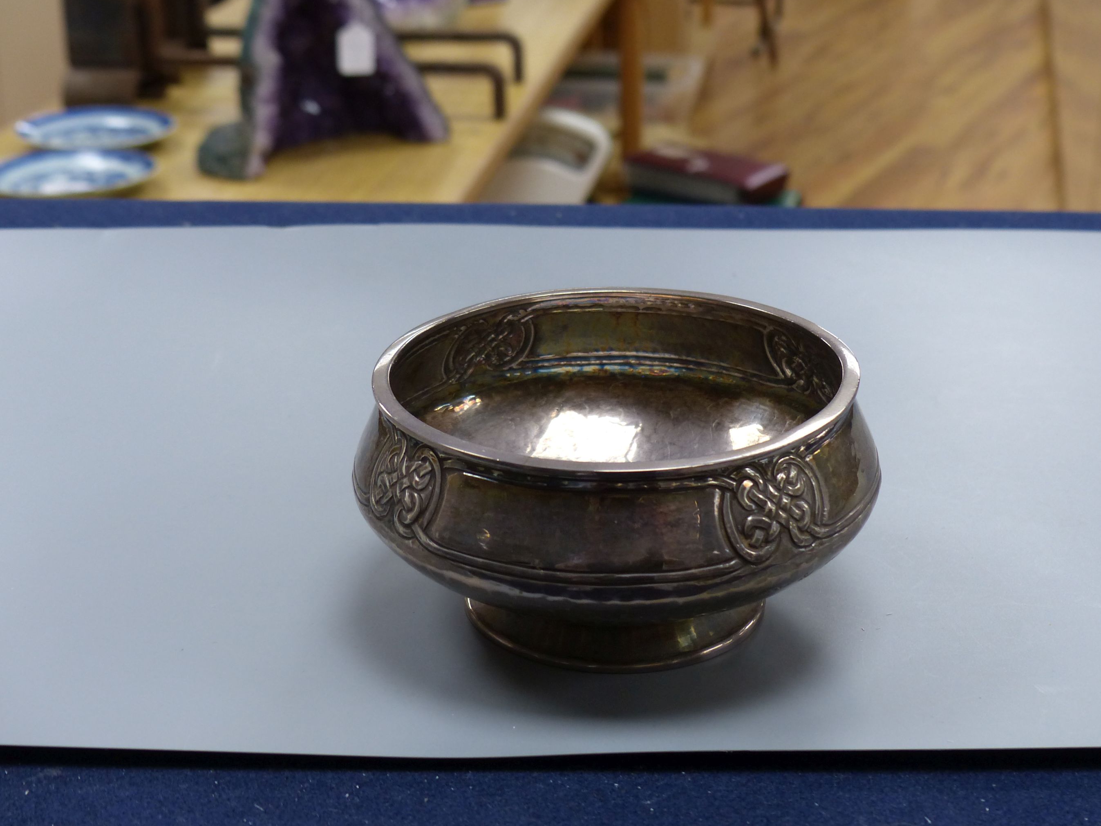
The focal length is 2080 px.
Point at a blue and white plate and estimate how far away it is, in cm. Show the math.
Pixel: (96, 127)
Endpoints: (17, 131), (173, 125)
Size in pixels = √((173 − 17)² + (131 − 125)²) = 156 px
Actual size ≈ 14.2 cm
Distance from the camera = focal length × actual size ÷ size in pixels = 2080 × 14.2 ÷ 156 = 189.3 cm
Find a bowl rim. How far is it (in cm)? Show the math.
Pixel: (617, 471)
Endpoints: (378, 404), (852, 397)
Size in pixels = √((852 − 378)² + (404 − 397)²) = 474 px
Actual size ≈ 20.1 cm
Distance from the camera = focal length × actual size ÷ size in pixels = 2080 × 20.1 ÷ 474 = 88.2 cm
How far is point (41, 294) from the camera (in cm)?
120.8
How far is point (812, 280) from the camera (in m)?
1.240
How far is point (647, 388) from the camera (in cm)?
101.5
